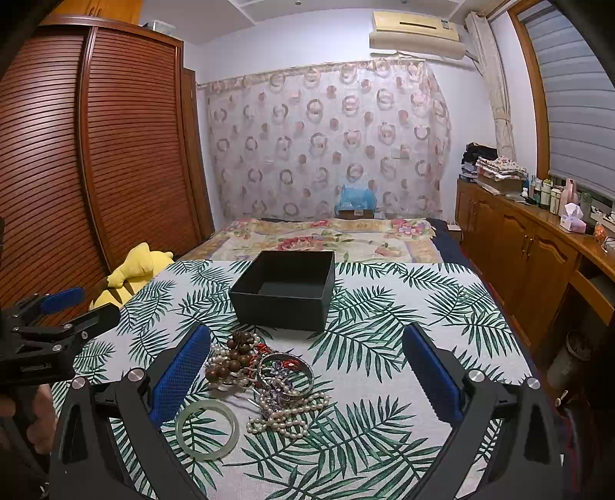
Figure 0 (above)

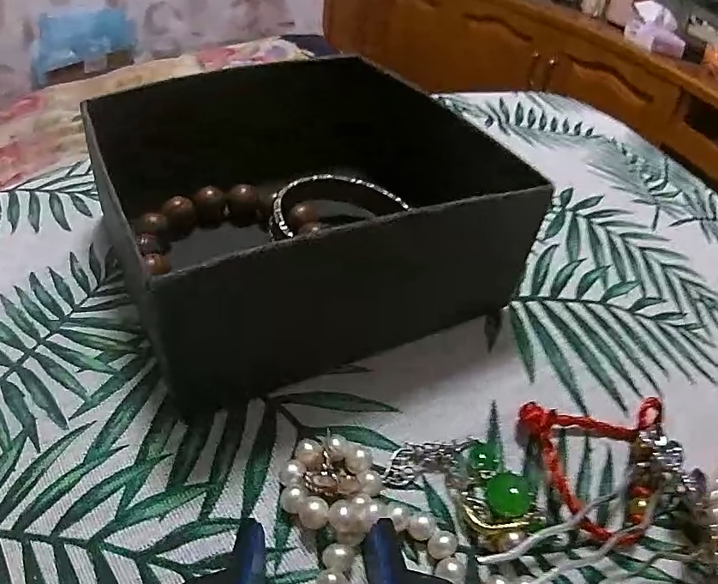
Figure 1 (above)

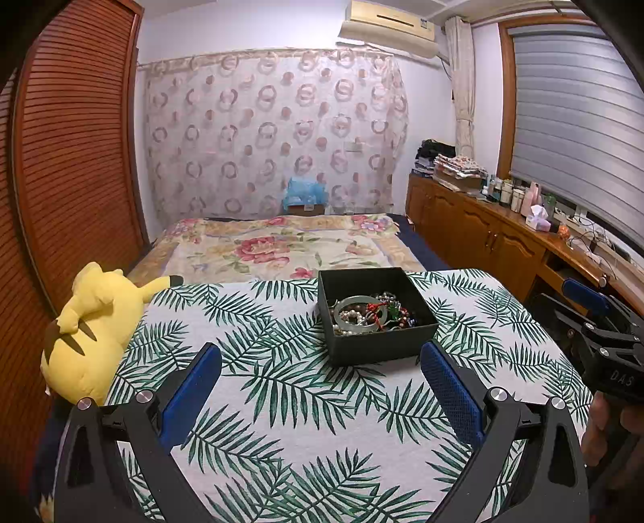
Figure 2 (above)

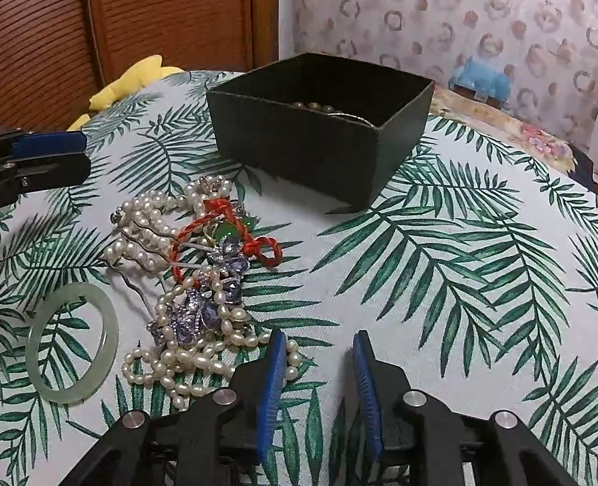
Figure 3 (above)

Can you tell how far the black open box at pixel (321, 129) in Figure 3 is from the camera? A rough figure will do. 159 mm.
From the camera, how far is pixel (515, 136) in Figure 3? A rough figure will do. 911 mm.
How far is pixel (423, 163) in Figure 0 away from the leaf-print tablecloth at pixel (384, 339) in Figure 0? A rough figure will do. 2034 mm.
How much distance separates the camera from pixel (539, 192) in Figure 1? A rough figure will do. 158 mm.
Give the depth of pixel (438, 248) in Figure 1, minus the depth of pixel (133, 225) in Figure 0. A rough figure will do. -756 mm.
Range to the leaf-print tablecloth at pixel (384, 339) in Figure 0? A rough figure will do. 278 mm.
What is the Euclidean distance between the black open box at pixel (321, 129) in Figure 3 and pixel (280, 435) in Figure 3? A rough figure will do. 150 mm.
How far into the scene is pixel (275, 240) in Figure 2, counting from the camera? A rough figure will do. 1240 mm.
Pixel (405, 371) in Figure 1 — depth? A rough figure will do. 171 mm.
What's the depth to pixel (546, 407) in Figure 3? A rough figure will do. 94 mm.
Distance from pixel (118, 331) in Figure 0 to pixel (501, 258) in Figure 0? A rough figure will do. 1845 mm.
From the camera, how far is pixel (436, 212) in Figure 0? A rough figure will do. 1956 mm.
